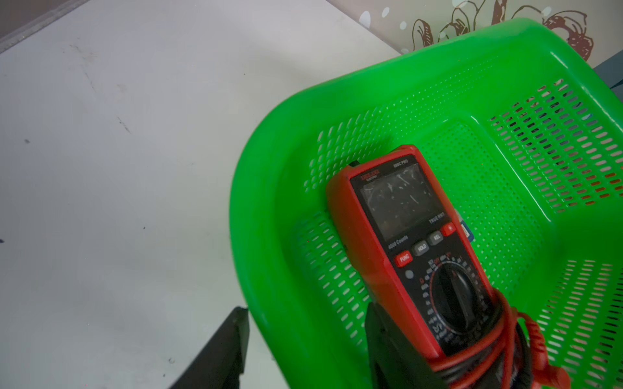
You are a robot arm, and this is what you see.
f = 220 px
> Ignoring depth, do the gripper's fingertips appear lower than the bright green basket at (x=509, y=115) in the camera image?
yes
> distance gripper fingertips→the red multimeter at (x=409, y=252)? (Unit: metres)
0.083 m
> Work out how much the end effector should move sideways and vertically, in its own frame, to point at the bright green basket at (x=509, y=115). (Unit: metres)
right: 0.245 m / up: 0.044 m
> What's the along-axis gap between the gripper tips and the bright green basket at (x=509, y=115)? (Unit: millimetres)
212 mm
